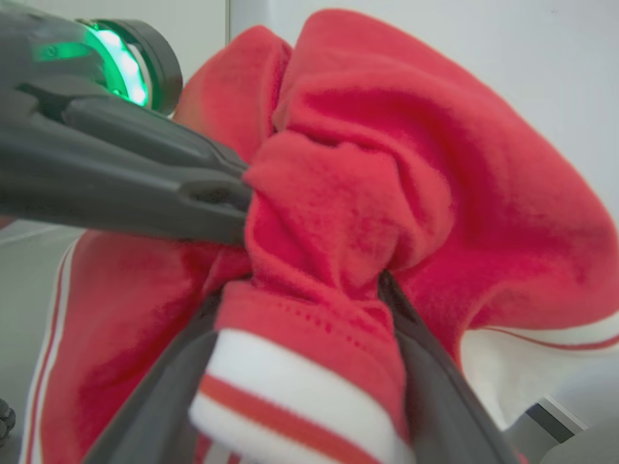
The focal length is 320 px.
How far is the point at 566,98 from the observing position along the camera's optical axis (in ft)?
1.42

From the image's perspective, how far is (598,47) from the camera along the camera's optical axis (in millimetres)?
389

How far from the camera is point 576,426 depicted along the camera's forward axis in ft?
1.62

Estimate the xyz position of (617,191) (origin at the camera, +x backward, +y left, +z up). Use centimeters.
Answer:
(-40.5, -41.8, 5.7)

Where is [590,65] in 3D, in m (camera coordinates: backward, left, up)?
(-0.400, -0.369, 0.220)

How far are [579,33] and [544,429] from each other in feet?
2.20

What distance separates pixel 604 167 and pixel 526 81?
16.7 centimetres

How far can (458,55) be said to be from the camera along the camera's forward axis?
1.772ft

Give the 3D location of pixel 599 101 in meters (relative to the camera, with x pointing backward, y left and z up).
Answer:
(-0.402, -0.383, 0.174)

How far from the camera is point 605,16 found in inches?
14.79

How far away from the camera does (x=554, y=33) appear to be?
0.42 m

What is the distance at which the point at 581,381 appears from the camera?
0.49 metres

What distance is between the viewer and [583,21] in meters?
0.40

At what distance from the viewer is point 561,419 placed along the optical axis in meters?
0.52
